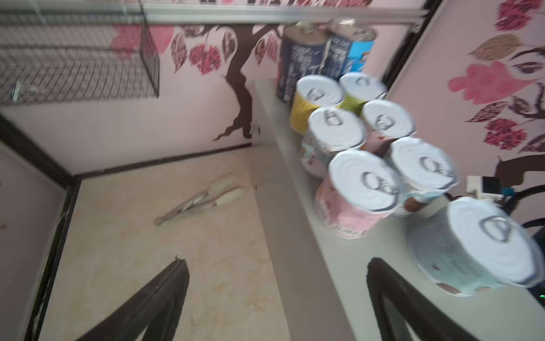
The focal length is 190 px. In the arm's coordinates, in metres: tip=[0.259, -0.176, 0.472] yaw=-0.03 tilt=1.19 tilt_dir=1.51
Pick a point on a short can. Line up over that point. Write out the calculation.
Short can: pixel (335, 133)
Where the gripper would land: (257, 328)
Error right in the picture: about 0.082 m
Error up in the picture: about 0.158 m
Picture right, in the arm's axes = (cos(yaw), sin(yaw)) = (cos(-0.03), sin(-0.03)) = (1.000, -0.030)
Picture up, in the arm's axes = (-sin(yaw), cos(yaw)) = (0.030, 1.000)
Move = error right * picture right + error up * picture up = 0.082 * (1.000, -0.030) + 0.158 * (0.030, 1.000) = (0.087, 0.156) m
Goal = tip + move = (0.259, -0.176) + (0.087, 0.156) = (0.346, -0.020) m
Distance to move = sqrt(0.087^2 + 0.156^2) = 0.179 m
Lined up before moving (within 0.02 m)? 0.179 >= 0.02, so no
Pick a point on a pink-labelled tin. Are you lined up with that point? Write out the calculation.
Pink-labelled tin: pixel (360, 192)
Where the gripper would land: (257, 328)
Error right in the picture: about 0.090 m
Error up in the picture: about 0.078 m
Picture right, in the arm's axes = (cos(yaw), sin(yaw)) = (cos(-0.03), sin(-0.03)) = (1.000, -0.030)
Picture up, in the arm's axes = (-sin(yaw), cos(yaw)) = (0.030, 1.000)
Move = error right * picture right + error up * picture up = 0.090 * (1.000, -0.030) + 0.078 * (0.030, 1.000) = (0.092, 0.075) m
Goal = tip + move = (0.259, -0.176) + (0.092, 0.075) = (0.351, -0.101) m
Distance to move = sqrt(0.092^2 + 0.075^2) = 0.119 m
Lined up (within 0.02 m)? 0.119 >= 0.02, so no
